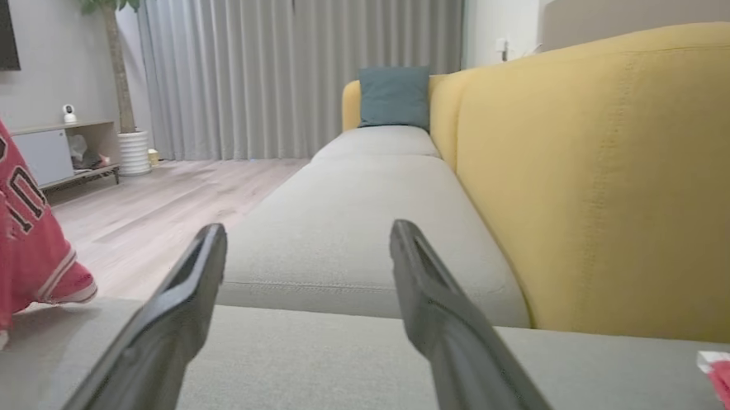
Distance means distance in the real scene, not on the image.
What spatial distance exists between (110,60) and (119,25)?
0.434 m

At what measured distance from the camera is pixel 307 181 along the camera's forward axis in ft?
3.905

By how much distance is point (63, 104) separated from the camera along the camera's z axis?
2.716m

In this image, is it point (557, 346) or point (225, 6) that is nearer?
point (557, 346)

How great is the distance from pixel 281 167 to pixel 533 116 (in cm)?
285.5

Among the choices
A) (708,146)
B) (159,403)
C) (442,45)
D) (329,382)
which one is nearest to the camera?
(159,403)

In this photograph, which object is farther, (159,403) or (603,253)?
(603,253)

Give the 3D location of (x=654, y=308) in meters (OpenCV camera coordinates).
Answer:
(0.330, 0.119, 0.513)

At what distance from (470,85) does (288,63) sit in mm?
2586

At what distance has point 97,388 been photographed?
0.058m

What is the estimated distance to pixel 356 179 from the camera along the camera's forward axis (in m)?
1.150

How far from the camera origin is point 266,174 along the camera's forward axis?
3.102m

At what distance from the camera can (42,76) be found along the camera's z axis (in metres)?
2.531

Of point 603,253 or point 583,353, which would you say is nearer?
point 583,353

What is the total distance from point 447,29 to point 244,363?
3.575 metres

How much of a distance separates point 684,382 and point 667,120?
26.4cm

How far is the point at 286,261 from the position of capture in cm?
65.6

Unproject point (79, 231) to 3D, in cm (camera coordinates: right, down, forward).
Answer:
(-144.2, 13.6, 187.1)

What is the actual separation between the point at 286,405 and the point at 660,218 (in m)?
0.444

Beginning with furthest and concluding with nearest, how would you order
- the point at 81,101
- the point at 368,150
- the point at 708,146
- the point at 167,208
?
the point at 81,101 → the point at 167,208 → the point at 368,150 → the point at 708,146

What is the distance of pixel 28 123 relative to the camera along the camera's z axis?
2.423 m

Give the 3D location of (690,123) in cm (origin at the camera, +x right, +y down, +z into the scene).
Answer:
(33.5, -8.5, 46.4)

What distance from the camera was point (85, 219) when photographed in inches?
80.16
